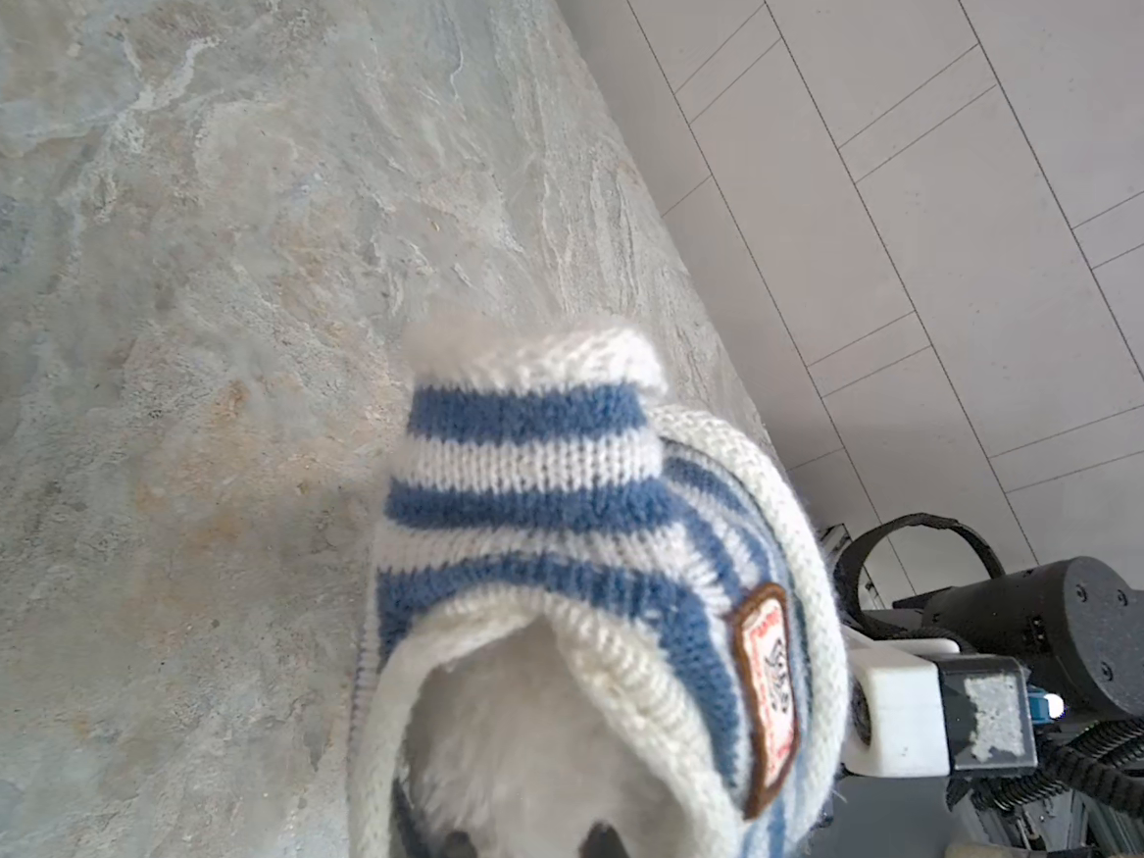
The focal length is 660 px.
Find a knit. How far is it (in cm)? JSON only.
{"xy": [589, 510], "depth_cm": 10.3}
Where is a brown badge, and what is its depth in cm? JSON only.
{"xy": [759, 625], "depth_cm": 11.2}
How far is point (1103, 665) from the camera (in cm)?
23.7
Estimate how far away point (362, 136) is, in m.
0.500
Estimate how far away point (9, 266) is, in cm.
32.6
